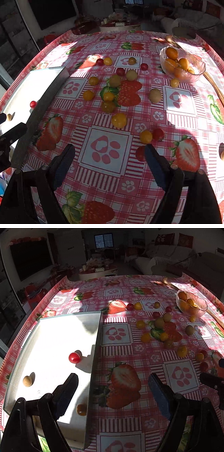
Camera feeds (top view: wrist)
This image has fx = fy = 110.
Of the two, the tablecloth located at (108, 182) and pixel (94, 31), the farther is pixel (94, 31).
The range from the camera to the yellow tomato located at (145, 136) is 142 mm.
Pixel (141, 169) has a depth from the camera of 132 mm.
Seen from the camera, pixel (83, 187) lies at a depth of 126 mm.
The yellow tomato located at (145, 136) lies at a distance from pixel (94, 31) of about 3455 mm.
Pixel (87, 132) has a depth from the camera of 177 mm.
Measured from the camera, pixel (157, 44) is 336 mm away.
